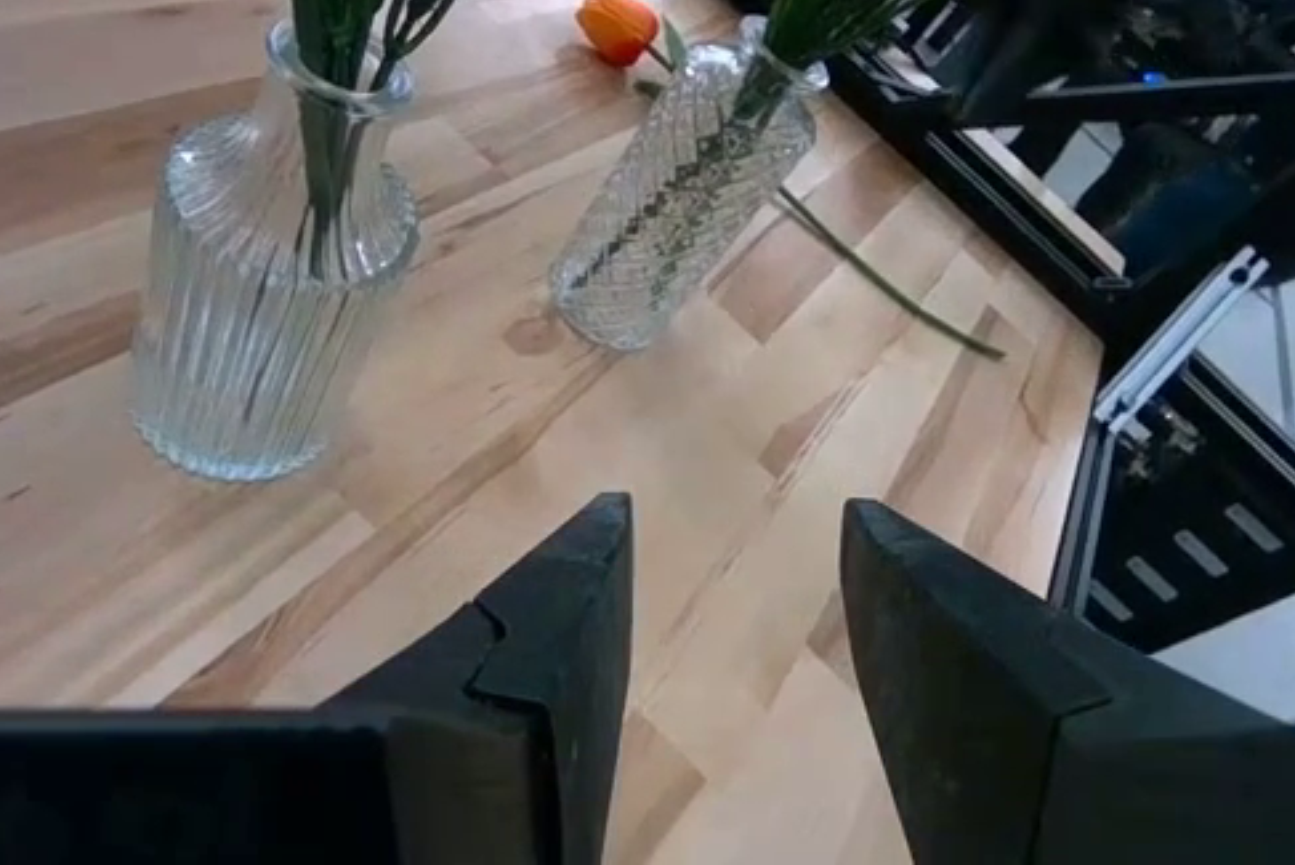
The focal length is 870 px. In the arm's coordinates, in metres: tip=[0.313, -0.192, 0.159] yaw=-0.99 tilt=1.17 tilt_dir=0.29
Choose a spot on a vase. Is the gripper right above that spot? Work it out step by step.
Vase: pixel (283, 227)
Spot straight below the gripper: (352, 839)
Error right in the image ≈ -0.068 m
Error up in the image ≈ 0.096 m
Image right, in the arm's axes = (cos(yaw), sin(yaw)) = (cos(-0.99), sin(-0.99)) = (0.549, -0.836)
Image up, in the arm's axes = (-sin(yaw), cos(yaw)) = (0.836, 0.549)
Move = error right · image right + error up · image up = -0.068 · (0.549, -0.836) + 0.096 · (0.836, 0.549) = (0.043, 0.110) m
Target = tip + move = (0.313, -0.192) + (0.043, 0.110) = (0.356, -0.082) m
Length of the move = √(0.043² + 0.110²) = 0.118 m
Lined up (within 0.02 m)? 0.118 ≥ 0.02, so no
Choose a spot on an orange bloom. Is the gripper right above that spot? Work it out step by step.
Orange bloom: pixel (620, 25)
Spot straight below the gripper: (352, 839)
Error right in the image ≈ 0.036 m
Error up in the image ≈ 0.410 m
Image right, in the arm's axes = (cos(yaw), sin(yaw)) = (cos(-0.99), sin(-0.99)) = (0.549, -0.836)
Image up, in the arm's axes = (-sin(yaw), cos(yaw)) = (0.836, 0.549)
Move = error right · image right + error up · image up = 0.036 · (0.549, -0.836) + 0.410 · (0.836, 0.549) = (0.363, 0.195) m
Target = tip + move = (0.313, -0.192) + (0.363, 0.195) = (0.676, 0.003) m
Length of the move = √(0.363² + 0.195²) = 0.412 m
Lined up (within 0.02 m)? 0.412 ≥ 0.02, so no
